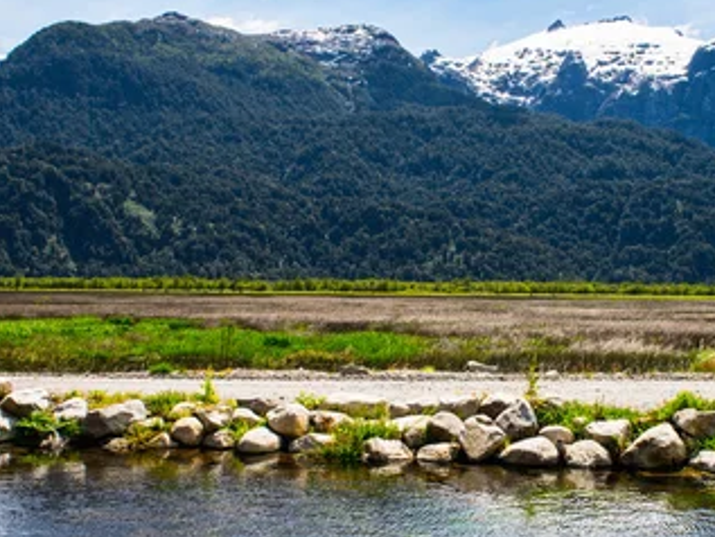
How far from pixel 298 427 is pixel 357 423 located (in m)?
1.44

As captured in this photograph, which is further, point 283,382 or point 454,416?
point 283,382

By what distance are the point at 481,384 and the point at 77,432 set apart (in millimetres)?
11888

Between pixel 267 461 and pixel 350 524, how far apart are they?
5957 millimetres

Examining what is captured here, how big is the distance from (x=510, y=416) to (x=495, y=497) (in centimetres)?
405

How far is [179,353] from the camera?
126 ft

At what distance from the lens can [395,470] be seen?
20481mm

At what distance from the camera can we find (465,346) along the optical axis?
42.2 meters

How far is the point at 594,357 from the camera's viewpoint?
38487 millimetres

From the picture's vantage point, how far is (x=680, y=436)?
66.6 feet

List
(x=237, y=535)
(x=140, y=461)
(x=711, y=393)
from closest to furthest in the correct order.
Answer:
1. (x=237, y=535)
2. (x=140, y=461)
3. (x=711, y=393)

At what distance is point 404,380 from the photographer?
3052 cm

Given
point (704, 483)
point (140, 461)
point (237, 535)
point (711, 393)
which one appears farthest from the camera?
point (711, 393)

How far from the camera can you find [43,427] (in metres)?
23.4

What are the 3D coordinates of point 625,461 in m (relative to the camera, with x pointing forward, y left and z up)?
(19.94, -5.82, -4.19)

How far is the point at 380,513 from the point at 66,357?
76.7 feet

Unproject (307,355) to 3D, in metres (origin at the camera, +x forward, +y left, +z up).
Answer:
(38.40, 1.96, -3.52)

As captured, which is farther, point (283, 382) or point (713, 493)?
point (283, 382)

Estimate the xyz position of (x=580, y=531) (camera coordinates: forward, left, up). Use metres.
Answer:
(15.20, -3.68, -4.35)

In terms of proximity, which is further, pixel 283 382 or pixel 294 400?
pixel 283 382

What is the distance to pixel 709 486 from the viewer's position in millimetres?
18275

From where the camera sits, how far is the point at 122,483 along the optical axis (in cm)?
1940

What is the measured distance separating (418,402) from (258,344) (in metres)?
19.1
